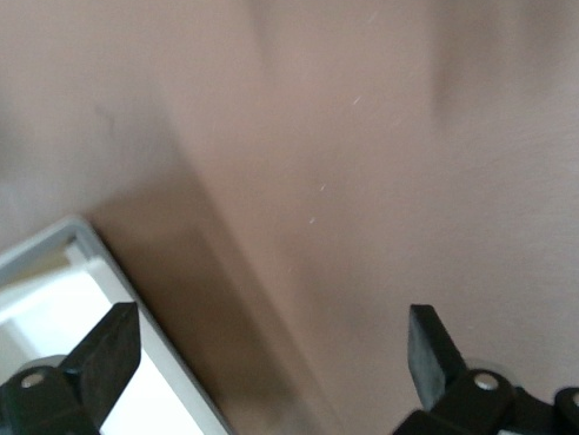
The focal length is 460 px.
Operator: Teleop check — nudging the hand 300 millimeters forward, would it still be short of the drawer at pixel column 64, row 270?
a. Yes
b. No
Robot: b
Operator: Looking at the gripper, is the drawer at pixel column 64, row 270 off to its left or its right?
a. right
b. left
Robot: b
